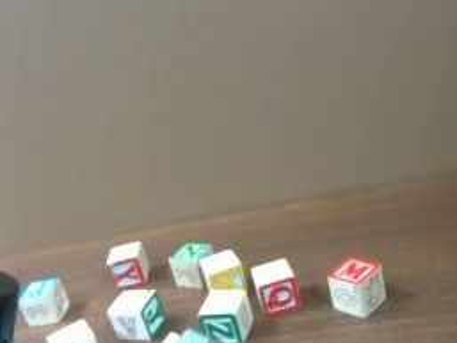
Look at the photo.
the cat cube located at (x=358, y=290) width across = 4.0 centimetres
